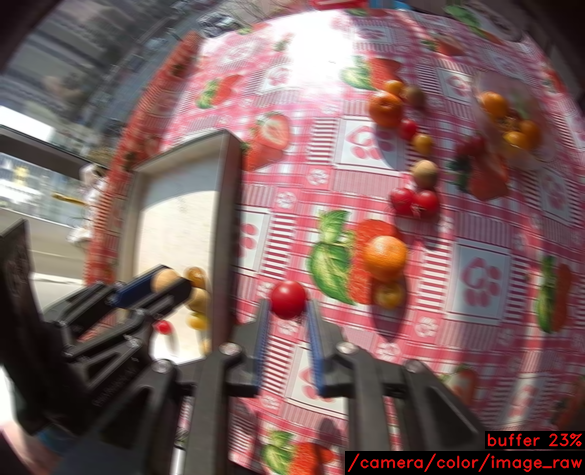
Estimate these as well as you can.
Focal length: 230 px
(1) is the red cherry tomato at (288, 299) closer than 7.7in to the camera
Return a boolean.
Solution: true
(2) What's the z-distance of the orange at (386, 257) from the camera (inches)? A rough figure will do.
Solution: 6
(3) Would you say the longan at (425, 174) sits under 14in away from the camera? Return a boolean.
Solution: true
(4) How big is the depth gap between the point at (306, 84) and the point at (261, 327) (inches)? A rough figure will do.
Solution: 6
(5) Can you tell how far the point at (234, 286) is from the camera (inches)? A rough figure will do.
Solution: 9
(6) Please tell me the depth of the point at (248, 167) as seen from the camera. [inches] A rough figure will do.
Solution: 10
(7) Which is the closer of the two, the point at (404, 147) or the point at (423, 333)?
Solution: point at (423, 333)
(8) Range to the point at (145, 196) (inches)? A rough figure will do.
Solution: 13
